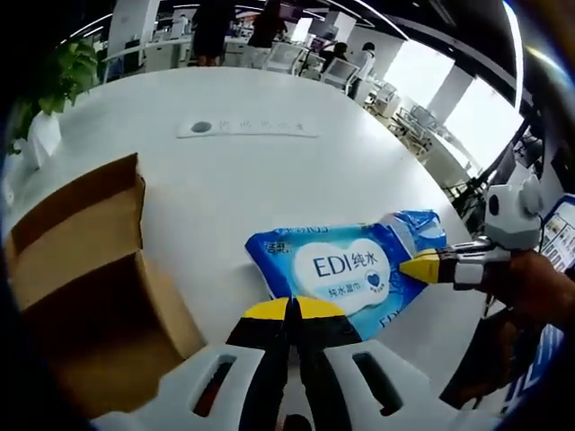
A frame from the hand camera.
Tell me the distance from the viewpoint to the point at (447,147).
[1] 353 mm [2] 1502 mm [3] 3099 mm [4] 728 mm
2

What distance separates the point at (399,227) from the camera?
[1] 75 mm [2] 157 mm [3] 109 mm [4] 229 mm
4

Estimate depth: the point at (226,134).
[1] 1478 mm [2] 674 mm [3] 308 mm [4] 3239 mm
3

